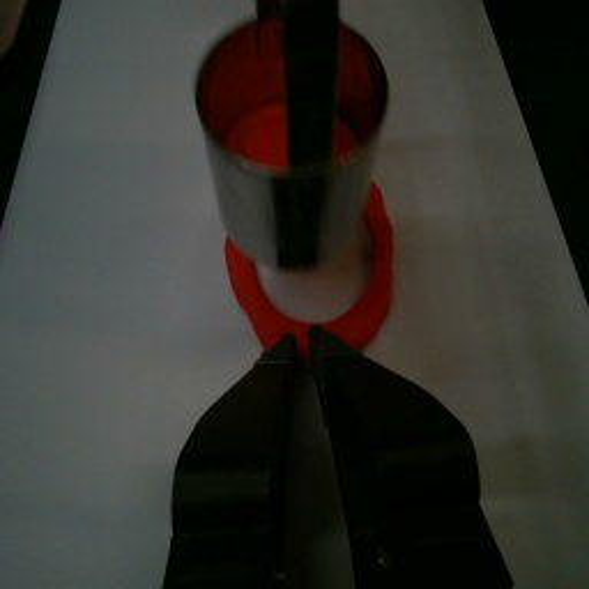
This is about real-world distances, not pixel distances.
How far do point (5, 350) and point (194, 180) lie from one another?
0.097 metres

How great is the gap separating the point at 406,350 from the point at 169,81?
0.526ft

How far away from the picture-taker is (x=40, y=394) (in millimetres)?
144

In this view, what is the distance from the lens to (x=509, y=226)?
0.532 feet

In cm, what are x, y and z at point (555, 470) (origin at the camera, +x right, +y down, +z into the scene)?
(9.6, 4.8, 13.1)

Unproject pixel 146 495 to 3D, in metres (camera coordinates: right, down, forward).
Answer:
(-0.055, 0.056, 0.132)

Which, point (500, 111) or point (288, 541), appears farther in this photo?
point (500, 111)

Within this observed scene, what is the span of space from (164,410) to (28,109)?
15.0 centimetres

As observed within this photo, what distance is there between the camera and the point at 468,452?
0.238ft

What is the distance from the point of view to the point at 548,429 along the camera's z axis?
0.136 metres

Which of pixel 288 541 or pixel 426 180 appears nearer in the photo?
pixel 288 541

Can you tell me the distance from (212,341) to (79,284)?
0.213 feet

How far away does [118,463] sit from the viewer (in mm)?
136

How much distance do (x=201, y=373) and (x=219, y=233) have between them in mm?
49

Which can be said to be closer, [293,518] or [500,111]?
[293,518]

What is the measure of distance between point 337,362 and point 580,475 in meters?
0.099

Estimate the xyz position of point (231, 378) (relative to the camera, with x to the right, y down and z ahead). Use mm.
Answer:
(-25, 25, 144)

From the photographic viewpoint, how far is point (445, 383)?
5.59 inches

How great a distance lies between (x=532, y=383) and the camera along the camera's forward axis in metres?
0.141

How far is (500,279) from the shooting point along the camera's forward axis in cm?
15.5

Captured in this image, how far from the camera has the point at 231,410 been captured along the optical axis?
9.0 cm
